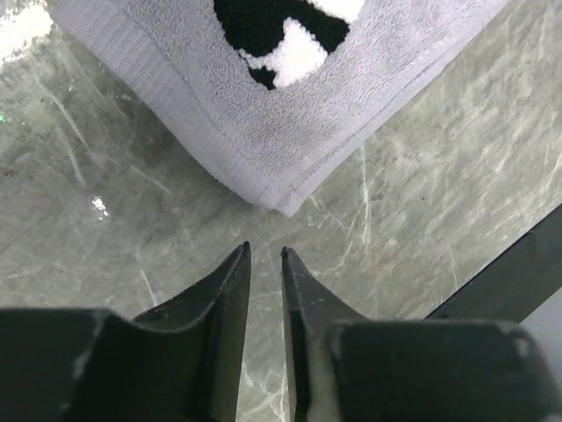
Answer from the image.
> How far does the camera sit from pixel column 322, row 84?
About 154 millimeters.
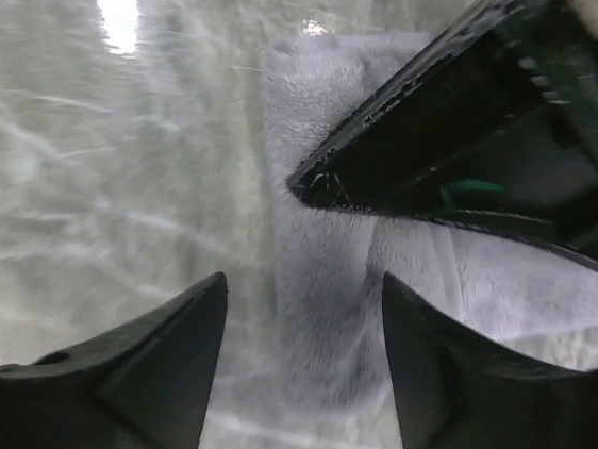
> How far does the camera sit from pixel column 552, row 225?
About 113 millimeters.
